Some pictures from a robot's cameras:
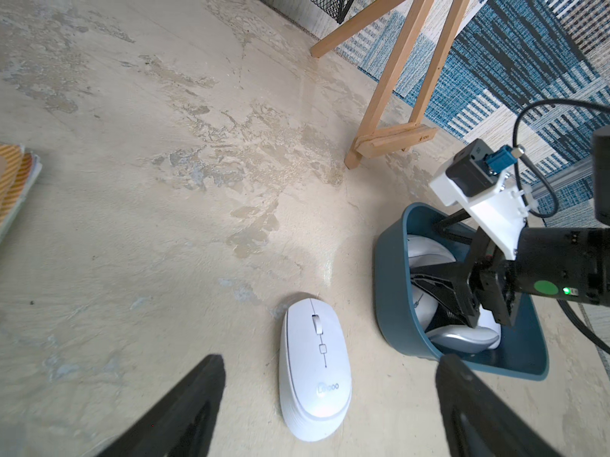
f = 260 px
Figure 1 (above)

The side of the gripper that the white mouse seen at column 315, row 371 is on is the left.
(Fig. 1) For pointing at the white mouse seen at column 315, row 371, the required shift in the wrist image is down.
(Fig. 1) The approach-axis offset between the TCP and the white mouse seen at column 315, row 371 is 6.3 centimeters.
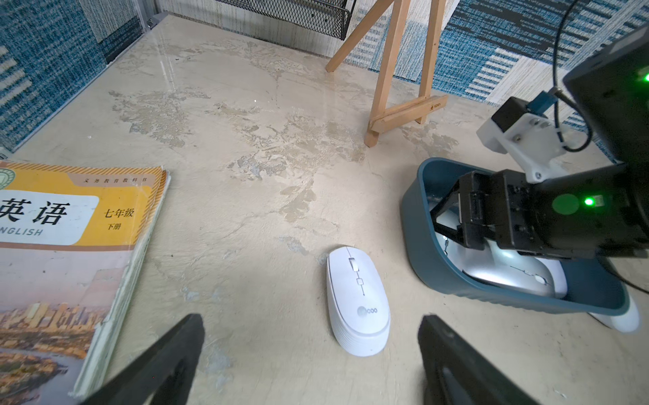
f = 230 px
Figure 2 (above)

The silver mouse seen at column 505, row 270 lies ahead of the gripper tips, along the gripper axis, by 14.1 centimeters.
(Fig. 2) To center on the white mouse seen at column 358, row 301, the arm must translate right.
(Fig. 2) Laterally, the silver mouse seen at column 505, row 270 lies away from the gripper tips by 22.9 centimeters to the right.
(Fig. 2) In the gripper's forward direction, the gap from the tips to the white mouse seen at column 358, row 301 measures 8.5 centimeters.
